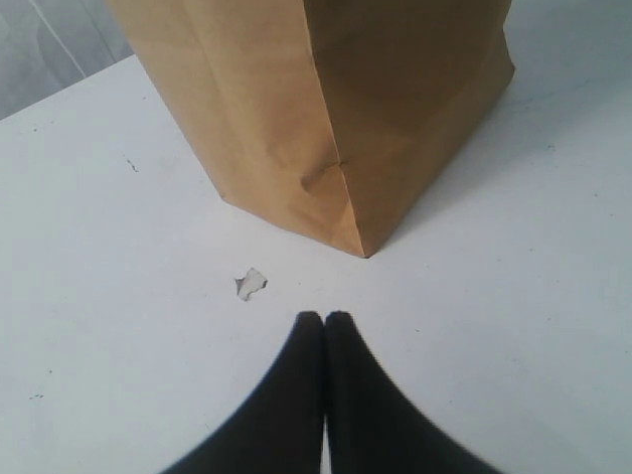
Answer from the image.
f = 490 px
The distance from the camera to the bag near [328, 108] is 22.6 cm.
The distance from the camera to the crumb near [251, 285] is 32.2 cm.
The distance from the camera to the spot at pixel [423, 183] is 32.7 cm.
The distance from the camera to the spot at pixel [14, 108] is 70.1 cm.
The distance from the camera to the spot at pixel [300, 208] is 30.5 cm.
The distance from the camera to the spot at pixel [448, 62] is 27.4 cm.
